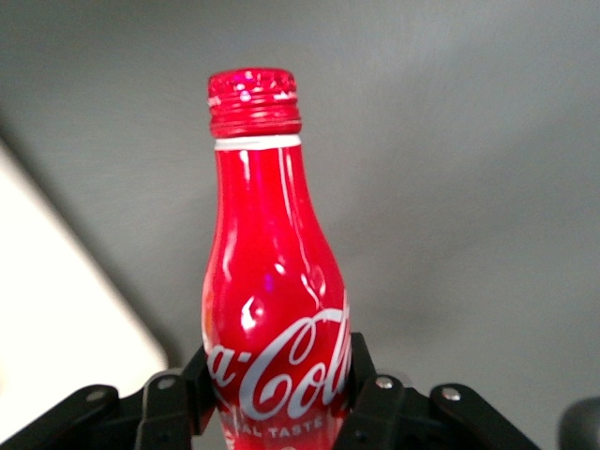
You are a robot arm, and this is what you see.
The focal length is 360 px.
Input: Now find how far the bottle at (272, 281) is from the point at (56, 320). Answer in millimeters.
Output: 214 mm
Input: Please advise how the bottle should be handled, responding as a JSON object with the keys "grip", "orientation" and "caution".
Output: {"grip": "hold firmly around the body without squeezing excessively", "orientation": "keep upright", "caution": "avoid shaking or dropping it"}
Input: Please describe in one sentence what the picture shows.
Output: A red Coca-Cola bottle with a red cap stands upright between the black jaws of a gripper, against a plain grey background with a bright white area at the left.
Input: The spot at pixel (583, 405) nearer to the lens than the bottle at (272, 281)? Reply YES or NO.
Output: NO
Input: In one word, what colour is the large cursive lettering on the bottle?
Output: White
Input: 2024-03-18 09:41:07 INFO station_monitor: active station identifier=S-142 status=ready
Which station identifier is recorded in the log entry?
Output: S-142
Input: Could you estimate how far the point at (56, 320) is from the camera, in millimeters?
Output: 245 mm
